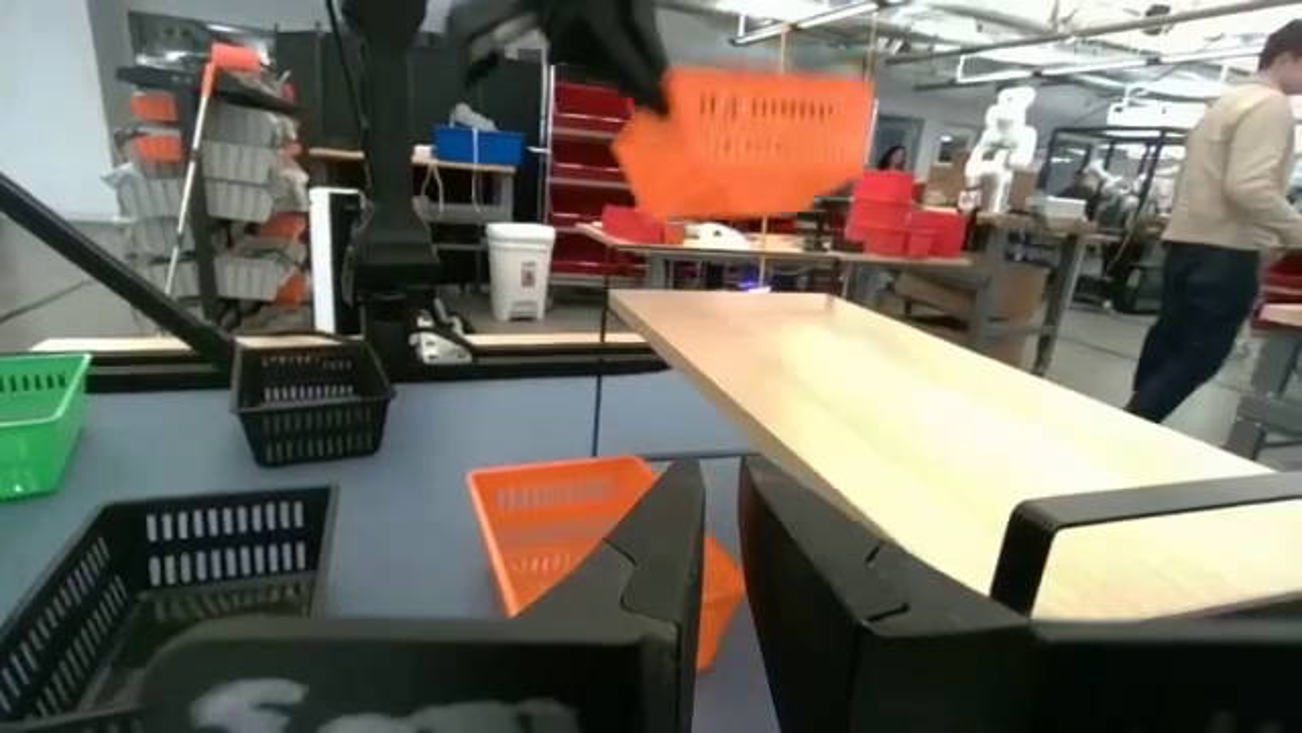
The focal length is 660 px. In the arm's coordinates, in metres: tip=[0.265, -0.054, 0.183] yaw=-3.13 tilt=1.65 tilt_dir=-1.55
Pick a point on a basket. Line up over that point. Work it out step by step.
Basket: pixel (743, 133)
Where the gripper would land: (692, 702)
Error right in the image ≈ 0.036 m
Error up in the image ≈ 0.322 m
Image right, in the arm's axes = (cos(yaw), sin(yaw)) = (cos(-3.13), sin(-3.13)) = (-1.000, -0.012)
Image up, in the arm's axes = (-sin(yaw), cos(yaw)) = (0.012, -1.000)
Move = error right × image right + error up × image up = 0.036 × (-1.000, -0.012) + 0.322 × (0.012, -1.000) = (-0.032, -0.322) m
Target = tip + move = (0.265, -0.054) + (-0.032, -0.322) = (0.233, -0.376) m
Distance to move = √((-0.032)² + (-0.322)²) = 0.324 m
Lined up already (within 0.02 m)? 0.324 ≥ 0.02, so no
